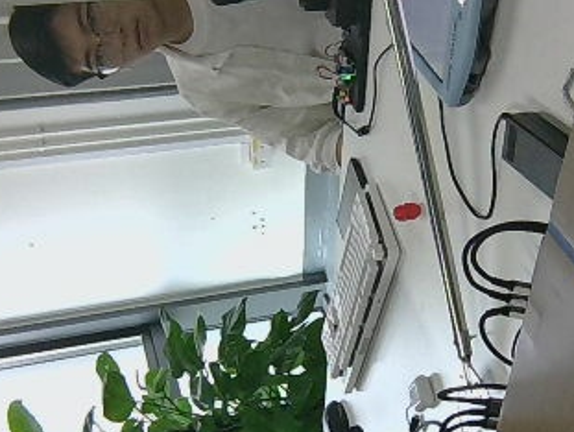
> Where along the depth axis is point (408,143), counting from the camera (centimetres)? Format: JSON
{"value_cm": 111.8}
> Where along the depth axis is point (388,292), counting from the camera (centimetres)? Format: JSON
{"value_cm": 126.6}
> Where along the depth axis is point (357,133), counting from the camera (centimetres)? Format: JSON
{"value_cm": 130.5}
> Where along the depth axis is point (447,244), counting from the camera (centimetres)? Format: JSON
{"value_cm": 95.3}
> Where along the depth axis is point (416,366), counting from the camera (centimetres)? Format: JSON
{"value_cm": 119.5}
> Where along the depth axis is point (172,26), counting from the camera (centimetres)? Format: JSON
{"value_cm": 157.9}
